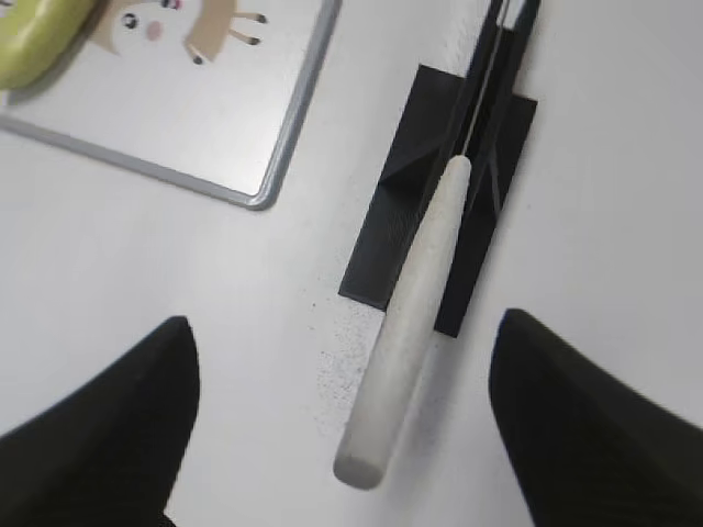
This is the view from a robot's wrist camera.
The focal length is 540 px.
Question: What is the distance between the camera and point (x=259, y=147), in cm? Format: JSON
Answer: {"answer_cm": 35.3}

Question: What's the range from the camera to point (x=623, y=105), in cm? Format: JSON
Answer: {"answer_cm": 34.9}

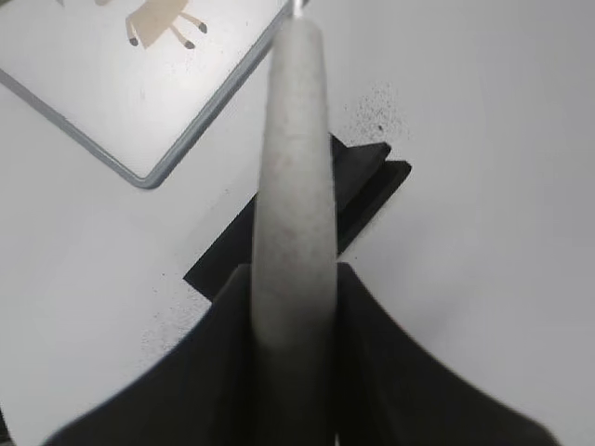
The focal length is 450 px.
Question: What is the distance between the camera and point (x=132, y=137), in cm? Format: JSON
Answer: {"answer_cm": 33.7}

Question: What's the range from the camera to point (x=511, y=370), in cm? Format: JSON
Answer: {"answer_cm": 38.1}

